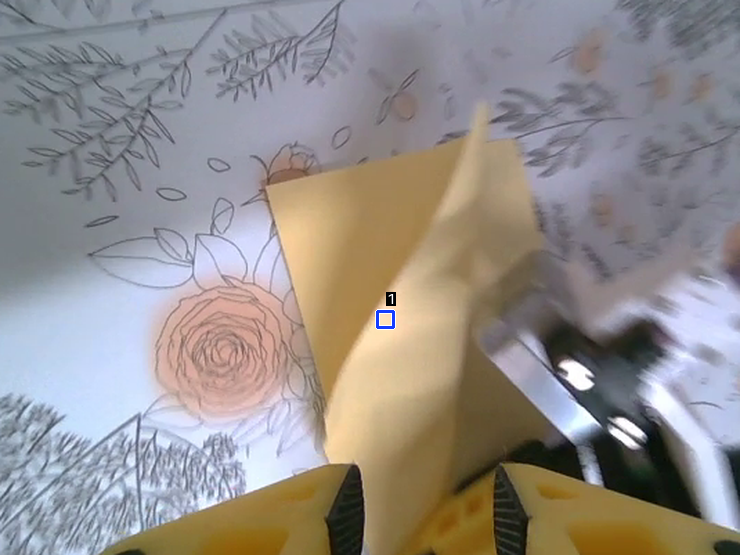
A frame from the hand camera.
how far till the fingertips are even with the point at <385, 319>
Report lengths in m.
0.070
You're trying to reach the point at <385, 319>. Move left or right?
left
